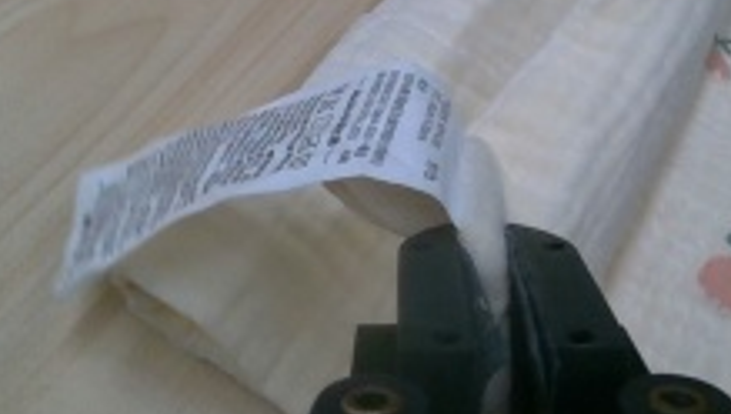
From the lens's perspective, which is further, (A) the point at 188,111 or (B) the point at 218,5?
(B) the point at 218,5

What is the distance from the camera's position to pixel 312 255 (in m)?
0.139

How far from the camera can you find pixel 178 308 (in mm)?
139

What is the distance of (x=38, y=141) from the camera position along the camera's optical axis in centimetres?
17.4

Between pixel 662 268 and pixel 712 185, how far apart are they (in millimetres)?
35

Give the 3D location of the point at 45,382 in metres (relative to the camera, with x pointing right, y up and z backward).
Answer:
(-0.062, -0.034, -0.143)

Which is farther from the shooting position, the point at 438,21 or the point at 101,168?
the point at 438,21

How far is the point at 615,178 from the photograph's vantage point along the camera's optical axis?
0.171 metres

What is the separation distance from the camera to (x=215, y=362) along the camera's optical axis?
14.2 cm

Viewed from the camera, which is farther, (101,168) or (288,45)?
(288,45)

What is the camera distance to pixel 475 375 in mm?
76

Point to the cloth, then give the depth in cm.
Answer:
(639, 41), 19.2 cm

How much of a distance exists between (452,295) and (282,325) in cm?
6.1

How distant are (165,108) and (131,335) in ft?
0.201

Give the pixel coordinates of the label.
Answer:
(255,165)

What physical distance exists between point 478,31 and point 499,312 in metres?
0.108

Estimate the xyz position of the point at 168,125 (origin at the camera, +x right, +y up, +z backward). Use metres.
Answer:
(-0.048, 0.020, -0.181)

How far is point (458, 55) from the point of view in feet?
0.591

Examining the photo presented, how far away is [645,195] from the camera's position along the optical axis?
0.615ft
